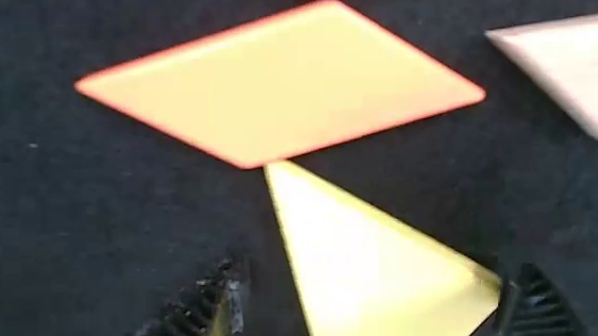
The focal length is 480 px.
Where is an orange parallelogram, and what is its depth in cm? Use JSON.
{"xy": [278, 83], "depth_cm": 9.5}
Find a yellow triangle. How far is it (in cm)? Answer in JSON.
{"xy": [379, 307], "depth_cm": 12.7}
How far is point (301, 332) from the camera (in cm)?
13.5
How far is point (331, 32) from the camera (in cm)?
9.1
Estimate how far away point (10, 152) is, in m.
0.10
